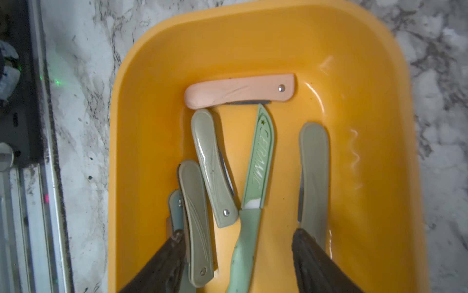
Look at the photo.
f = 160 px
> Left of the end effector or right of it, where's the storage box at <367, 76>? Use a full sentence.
The storage box at <367, 76> lies to the gripper's right.
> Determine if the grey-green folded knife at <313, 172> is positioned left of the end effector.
no
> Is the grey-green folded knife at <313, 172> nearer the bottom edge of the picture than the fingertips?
No.
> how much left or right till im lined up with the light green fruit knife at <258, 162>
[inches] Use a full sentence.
Measured left/right from the fingertips, the light green fruit knife at <258, 162> sits 0.8 inches right.
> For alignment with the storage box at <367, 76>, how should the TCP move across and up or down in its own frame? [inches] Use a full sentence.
The alignment correction needed for the storage box at <367, 76> in the gripper frame is 3.0 inches right and 3.1 inches up.
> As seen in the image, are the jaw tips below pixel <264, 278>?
No.
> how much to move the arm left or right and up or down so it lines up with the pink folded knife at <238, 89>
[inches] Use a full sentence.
The end effector points straight at the pink folded knife at <238, 89> after shifting 0.1 inches right and 2.6 inches up.
